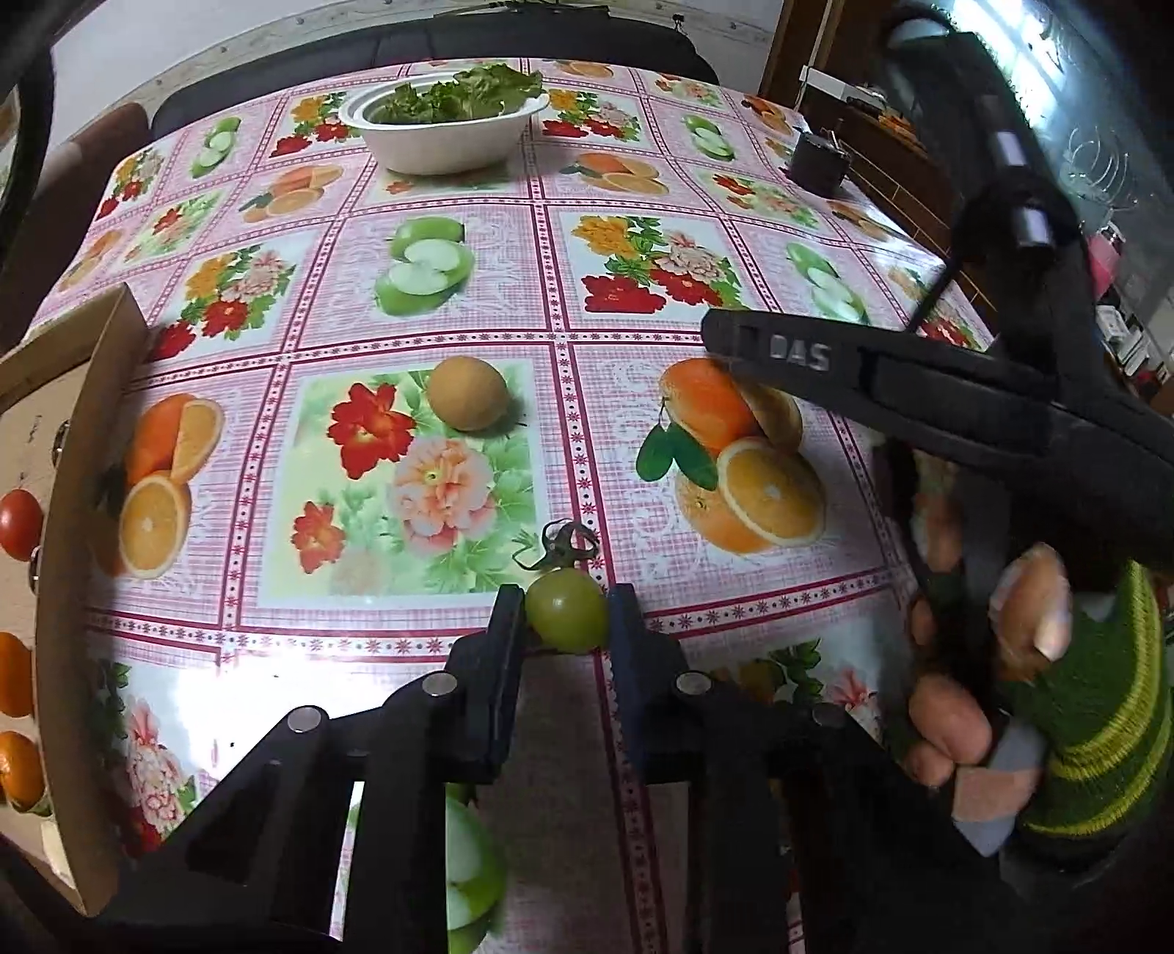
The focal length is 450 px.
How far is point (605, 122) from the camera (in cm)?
31.9
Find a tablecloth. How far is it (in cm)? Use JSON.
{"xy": [661, 241], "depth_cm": 23.1}
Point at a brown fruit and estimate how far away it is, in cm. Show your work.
Pixel: (467, 392)
Opposite edges: (438, 364), (496, 422)
Apparent span = sqrt((496 - 438)^2 + (422 - 364)^2) = 82 px
Physical span ≈ 2.8 cm
Distance from the camera = focal length * physical span / apparent span = 450 * 2.8 / 82 = 15.4 cm
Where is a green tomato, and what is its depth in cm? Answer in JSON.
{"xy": [568, 624], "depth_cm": 11.2}
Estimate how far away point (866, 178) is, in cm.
72.7
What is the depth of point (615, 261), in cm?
21.7
